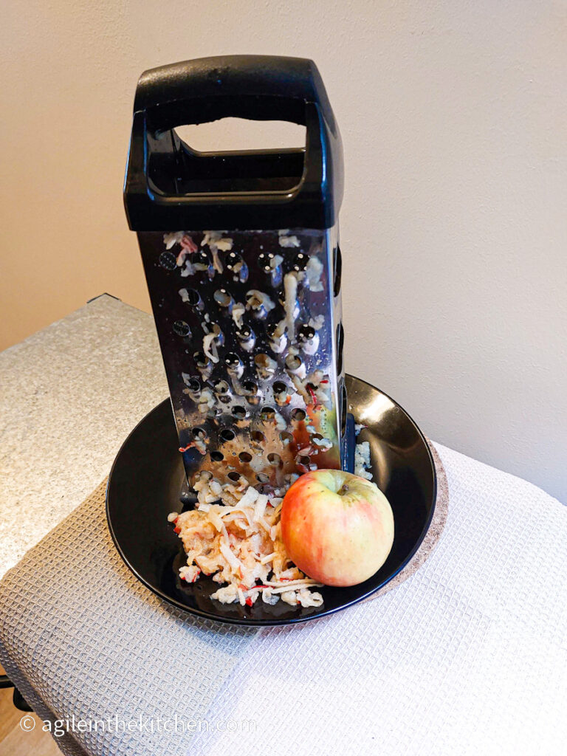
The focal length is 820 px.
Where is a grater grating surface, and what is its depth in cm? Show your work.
Position in the image: (252, 349)
Opposite edges: (227, 231), (277, 487)
Size in the image = √((277 - 227)² + (487 - 231)²) = 261 px
True size ≈ 14.9 cm
Distance = focal length · true size / size in the image = 820 · 14.9 / 261 = 46.8 cm
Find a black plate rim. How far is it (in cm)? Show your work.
Position in the image: (272, 621)
Opposite edges: (122, 559), (433, 514)
Size in the image = √((433 - 122)² + (559 - 514)²) = 314 px
True size ≈ 17.4 cm
Distance = focal length · true size / size in the image = 820 · 17.4 / 314 = 45.4 cm
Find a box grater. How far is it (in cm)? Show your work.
Position in the image: (245, 270)
Opposite edges: (218, 58), (269, 491)
Size in the image = √((269 - 218)² + (491 - 58)²) = 436 px
True size ≈ 23.9 cm
Distance = focal length · true size / size in the image = 820 · 23.9 / 436 = 44.9 cm
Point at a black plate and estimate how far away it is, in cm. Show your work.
Position in the image: (165, 478)
Opposite edges: (111, 530), (435, 482)
Size in the image = √((435 - 111)² + (530 - 482)²) = 328 px
True size ≈ 21.1 cm
Distance = focal length · true size / size in the image = 820 · 21.1 / 328 = 52.8 cm
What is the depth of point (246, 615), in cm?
46.2
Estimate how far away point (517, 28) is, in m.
0.528
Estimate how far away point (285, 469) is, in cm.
52.6
